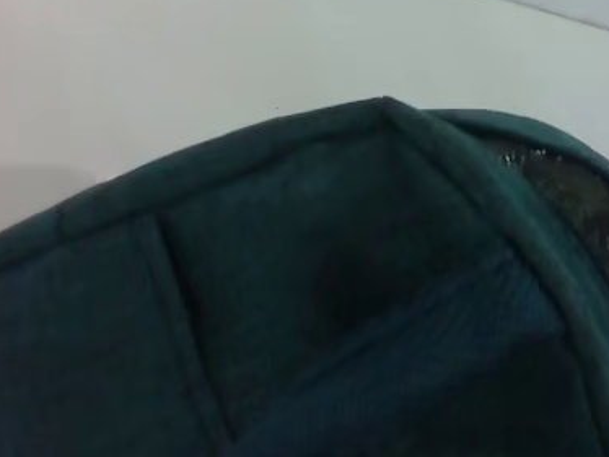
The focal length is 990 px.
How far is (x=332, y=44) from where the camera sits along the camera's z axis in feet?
1.693

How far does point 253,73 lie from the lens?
1.529 feet

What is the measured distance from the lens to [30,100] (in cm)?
37.8

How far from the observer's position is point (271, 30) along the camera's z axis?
0.488 meters

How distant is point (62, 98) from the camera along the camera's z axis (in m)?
0.388

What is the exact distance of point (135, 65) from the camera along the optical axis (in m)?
0.420

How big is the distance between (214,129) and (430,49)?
0.193 meters

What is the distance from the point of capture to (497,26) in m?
0.641

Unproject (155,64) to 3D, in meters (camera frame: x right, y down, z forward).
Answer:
(-0.063, -0.070, 0.427)

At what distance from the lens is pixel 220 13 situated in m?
0.468

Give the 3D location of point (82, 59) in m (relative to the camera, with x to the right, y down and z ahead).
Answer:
(-0.088, -0.068, 0.403)

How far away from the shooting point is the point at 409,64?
555 millimetres

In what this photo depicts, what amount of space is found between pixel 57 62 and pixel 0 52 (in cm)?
2.3

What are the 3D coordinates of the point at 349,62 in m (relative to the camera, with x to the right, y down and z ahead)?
(0.023, -0.088, 0.519)
